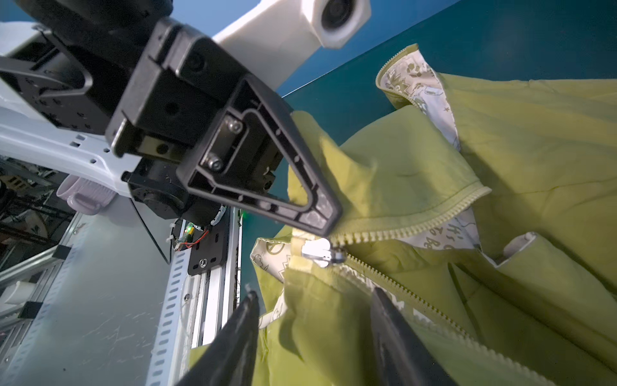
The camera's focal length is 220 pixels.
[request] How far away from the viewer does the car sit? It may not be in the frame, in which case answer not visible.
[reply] not visible
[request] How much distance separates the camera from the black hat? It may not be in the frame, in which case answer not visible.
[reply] not visible
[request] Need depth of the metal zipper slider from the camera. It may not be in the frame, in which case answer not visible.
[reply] 4 inches.
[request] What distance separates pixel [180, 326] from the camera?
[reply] 12 inches.
